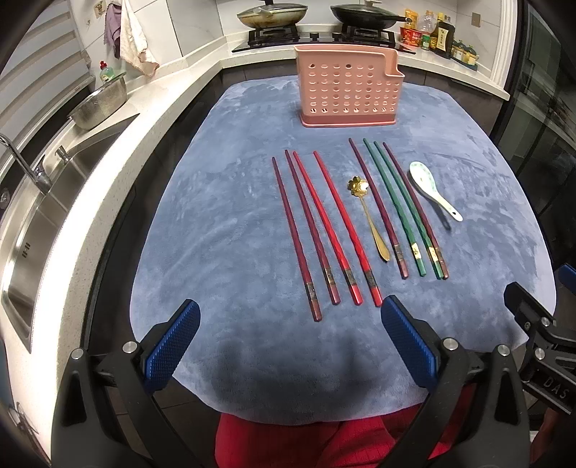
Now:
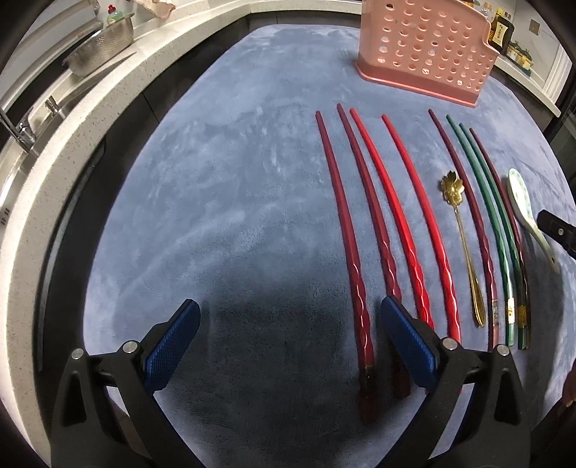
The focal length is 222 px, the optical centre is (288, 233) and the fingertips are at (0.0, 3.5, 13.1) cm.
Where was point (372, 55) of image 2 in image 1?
[306, 109]
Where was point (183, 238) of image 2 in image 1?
[204, 236]
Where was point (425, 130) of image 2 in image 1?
[343, 154]
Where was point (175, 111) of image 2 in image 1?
[182, 164]
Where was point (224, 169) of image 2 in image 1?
[222, 198]
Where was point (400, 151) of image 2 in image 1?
[323, 171]
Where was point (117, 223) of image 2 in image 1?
[156, 236]
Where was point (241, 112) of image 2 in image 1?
[227, 163]
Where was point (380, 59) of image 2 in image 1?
[312, 111]
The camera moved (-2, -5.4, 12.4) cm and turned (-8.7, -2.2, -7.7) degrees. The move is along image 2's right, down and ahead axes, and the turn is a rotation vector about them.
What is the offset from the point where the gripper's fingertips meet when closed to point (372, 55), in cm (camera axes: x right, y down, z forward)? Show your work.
Same point in image 1: (306, 109)
Lens distortion: too large to triangulate
Estimated depth ≈ 17.7 cm
Right of the camera ≈ 9.4 cm
Down from the camera ≈ -20.2 cm
From the fingertips = (right, down, depth) - fingertips = (9.4, -20.2, 17.7) - (0.0, 3.5, 13.1) = (9.4, -23.7, 4.6) cm
Between the fingers? no
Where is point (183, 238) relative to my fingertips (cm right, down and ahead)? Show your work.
Same point in image 1: (204, 236)
Lens distortion: small
With the camera's turn undone = (204, 236) rotated by (8.7, 2.2, 7.7) degrees = (215, 192)
Disparity in y = 192 - 238 = -46 px
Pixels from centre = 192 - 233 = -41 px
Depth = (focal length × move down - pixels from centre × move ahead) / disparity = (222 × (-5.4) - (-41) × 12.4) / (-46) = (-1198.8 - (-508.4)) / (-46) = -690.4 / (-46) = 15.0 cm
Right of the camera ≈ -7.7 cm
Down from the camera ≈ 0.3 cm
From the fingertips = (right, down, depth) - fingertips = (-7.7, 0.3, 15.0) - (0.0, 3.5, 13.1) = (-7.7, -3.2, 1.9) cm
Between the fingers? no
